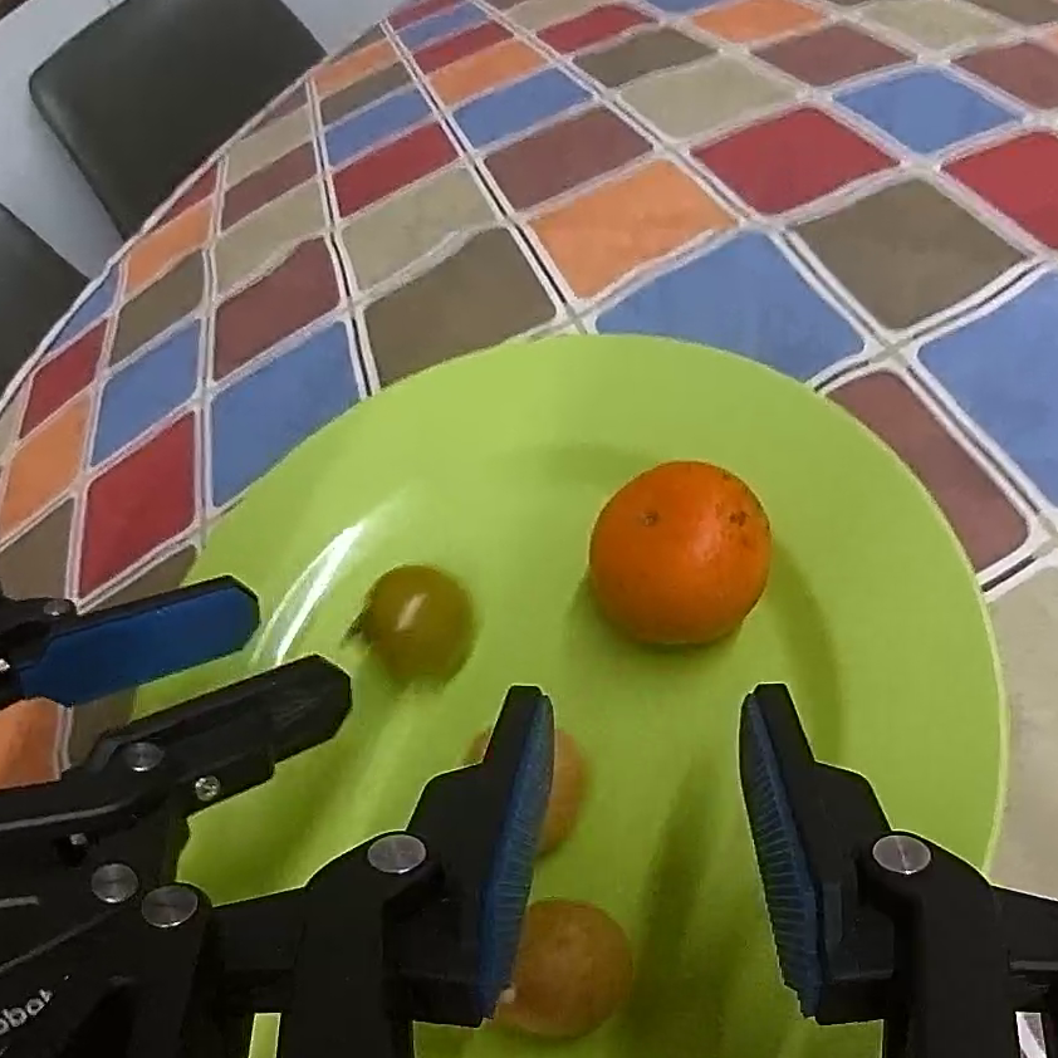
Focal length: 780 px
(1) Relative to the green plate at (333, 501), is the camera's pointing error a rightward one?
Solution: Yes
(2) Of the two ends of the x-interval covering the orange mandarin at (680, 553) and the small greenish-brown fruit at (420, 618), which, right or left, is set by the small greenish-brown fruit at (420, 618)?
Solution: Left
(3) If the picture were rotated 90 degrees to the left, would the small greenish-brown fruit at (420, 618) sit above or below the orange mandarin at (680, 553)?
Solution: Below
